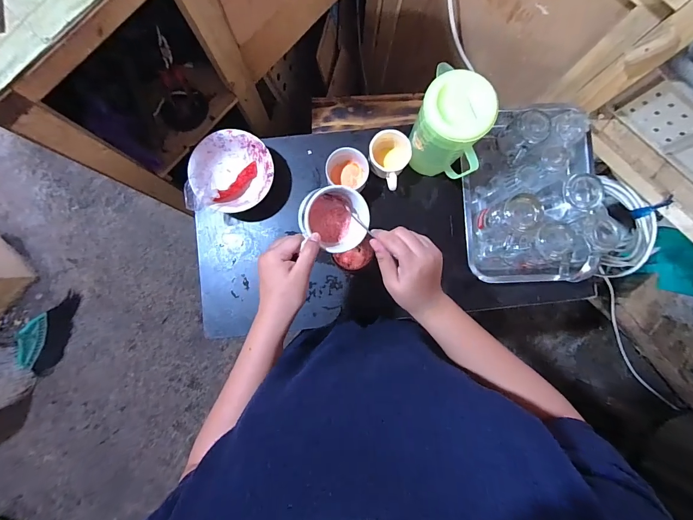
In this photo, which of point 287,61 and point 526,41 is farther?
point 287,61

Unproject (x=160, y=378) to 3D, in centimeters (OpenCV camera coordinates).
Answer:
(-72.3, 46.2, 133.2)

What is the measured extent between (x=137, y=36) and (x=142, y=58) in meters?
0.035

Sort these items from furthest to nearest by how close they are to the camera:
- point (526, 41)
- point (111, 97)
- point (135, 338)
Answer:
1. point (135, 338)
2. point (526, 41)
3. point (111, 97)

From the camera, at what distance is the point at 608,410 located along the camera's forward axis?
1218 mm

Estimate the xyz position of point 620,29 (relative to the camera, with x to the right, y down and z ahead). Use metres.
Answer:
(0.462, -0.388, 0.577)

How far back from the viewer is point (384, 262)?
1.347 feet

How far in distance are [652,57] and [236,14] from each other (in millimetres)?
687

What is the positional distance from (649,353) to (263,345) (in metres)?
1.436

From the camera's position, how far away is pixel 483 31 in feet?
2.546

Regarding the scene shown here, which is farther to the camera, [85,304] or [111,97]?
[85,304]

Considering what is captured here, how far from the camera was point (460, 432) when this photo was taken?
0.925 ft

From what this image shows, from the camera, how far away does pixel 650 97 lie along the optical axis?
65.7 centimetres

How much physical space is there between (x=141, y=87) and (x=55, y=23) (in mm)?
257

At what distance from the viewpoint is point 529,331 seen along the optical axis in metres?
1.393

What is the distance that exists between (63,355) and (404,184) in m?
1.443

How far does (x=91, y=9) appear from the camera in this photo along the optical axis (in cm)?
41.2

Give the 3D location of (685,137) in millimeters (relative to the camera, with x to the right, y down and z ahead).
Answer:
(665, -241, 670)

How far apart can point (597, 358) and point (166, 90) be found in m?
1.706

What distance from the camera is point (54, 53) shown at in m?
0.411

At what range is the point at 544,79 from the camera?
77.9 cm

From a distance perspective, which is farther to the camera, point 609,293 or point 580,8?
point 609,293

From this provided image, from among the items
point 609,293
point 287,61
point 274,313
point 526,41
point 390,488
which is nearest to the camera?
point 390,488
